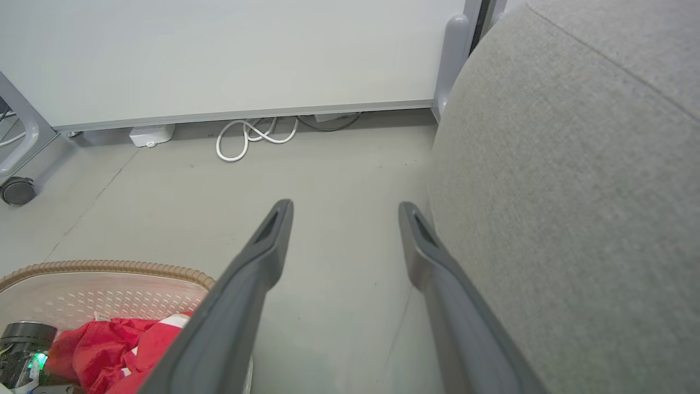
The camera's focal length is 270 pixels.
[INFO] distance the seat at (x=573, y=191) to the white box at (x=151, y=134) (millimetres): 818
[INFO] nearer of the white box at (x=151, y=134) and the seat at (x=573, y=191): seat
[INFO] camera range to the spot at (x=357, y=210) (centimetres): 50.1
